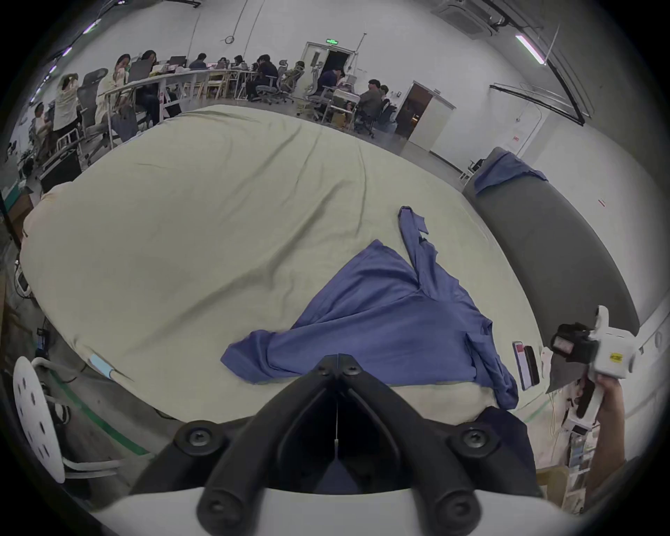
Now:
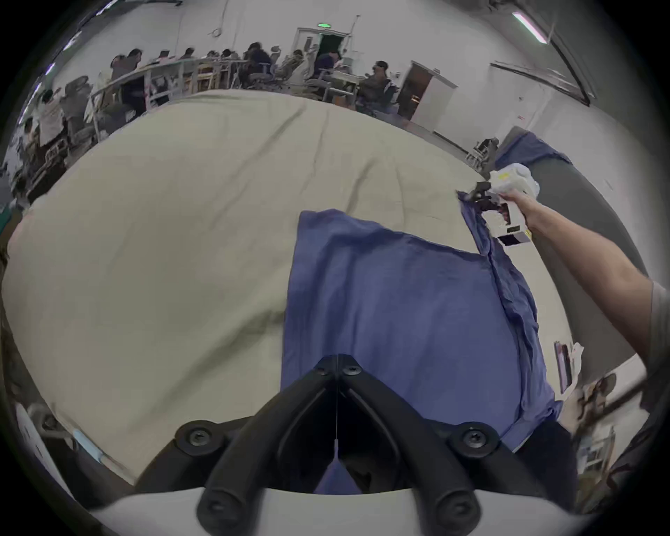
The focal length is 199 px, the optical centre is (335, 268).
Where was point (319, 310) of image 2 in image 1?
[281, 278]
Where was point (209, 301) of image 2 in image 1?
[216, 267]
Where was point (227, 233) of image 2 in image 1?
[230, 230]
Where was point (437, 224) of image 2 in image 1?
[388, 234]
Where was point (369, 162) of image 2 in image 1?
[341, 183]
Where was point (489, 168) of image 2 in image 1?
[469, 187]
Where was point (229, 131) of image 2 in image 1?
[234, 153]
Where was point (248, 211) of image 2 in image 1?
[245, 217]
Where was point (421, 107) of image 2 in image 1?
[419, 126]
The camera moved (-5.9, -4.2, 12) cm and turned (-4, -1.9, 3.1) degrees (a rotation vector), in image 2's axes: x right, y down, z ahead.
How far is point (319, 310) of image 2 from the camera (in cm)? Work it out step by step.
Same point in image 1: (281, 278)
Lens distortion: small
Without the rotation = (281, 278) rotated by (4, 1.9, -3.1) degrees = (288, 267)
Disparity in y = 267 - 310 = -43 px
Pixels from centre = 267 - 268 = -1 px
Depth = (focal length * move down - pixels from centre * move ahead) / disparity = (199 * (-4.2) - (-1) * 12) / (-43) = (-835.8 - (-12)) / (-43) = -823.8 / (-43) = 19.2 cm
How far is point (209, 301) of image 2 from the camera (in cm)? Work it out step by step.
Same point in image 1: (216, 267)
Lens distortion: too large to triangulate
Estimated depth ≈ 16.3 cm
